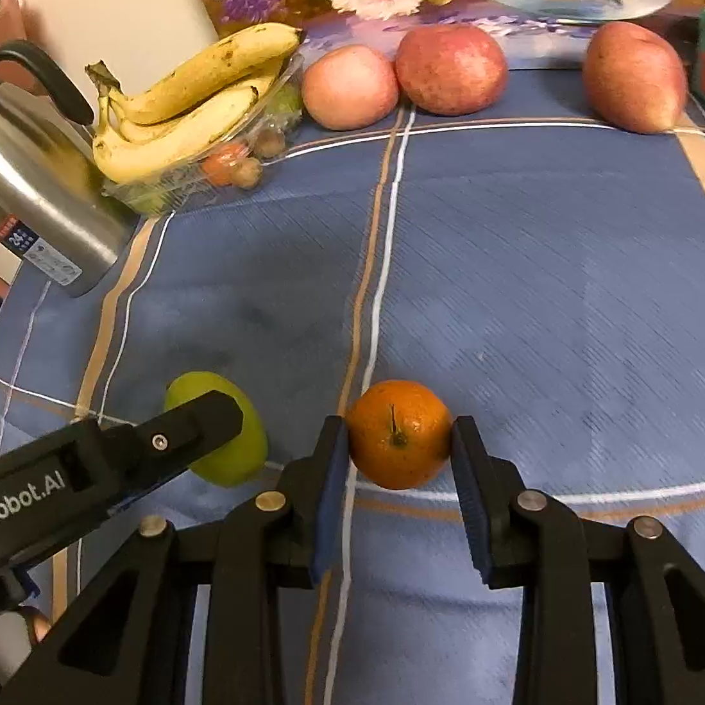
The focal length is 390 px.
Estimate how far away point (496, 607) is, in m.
0.124
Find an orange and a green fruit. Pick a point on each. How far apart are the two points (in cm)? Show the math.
Orange: at (398, 425), depth ~ 11.8 cm
Green fruit: at (238, 460), depth ~ 13.3 cm
Gap in the image plane ~ 6.3 cm
Depth gap = 13.3 - 11.8 = 1.5 cm
Distance = sqrt(gap in the image plane**2 + depth gap**2) = sqrt(6.3**2 + 1.5**2) = 6.5 cm
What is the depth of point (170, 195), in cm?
28.7
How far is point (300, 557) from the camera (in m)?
0.066
